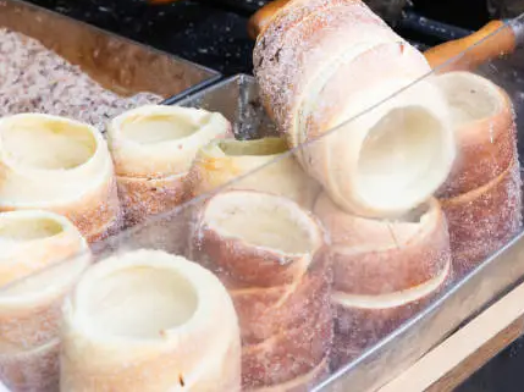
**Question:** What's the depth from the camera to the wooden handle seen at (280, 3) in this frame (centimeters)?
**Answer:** 114.3 centimeters

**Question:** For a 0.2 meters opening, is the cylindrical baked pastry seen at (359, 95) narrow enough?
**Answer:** Yes

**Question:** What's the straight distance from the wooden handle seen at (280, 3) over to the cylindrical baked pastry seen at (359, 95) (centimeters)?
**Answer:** 30.1 centimeters

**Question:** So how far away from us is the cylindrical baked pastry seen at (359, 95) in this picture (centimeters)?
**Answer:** 85.3 centimeters

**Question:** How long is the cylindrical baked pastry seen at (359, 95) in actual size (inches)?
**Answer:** 4.7 inches

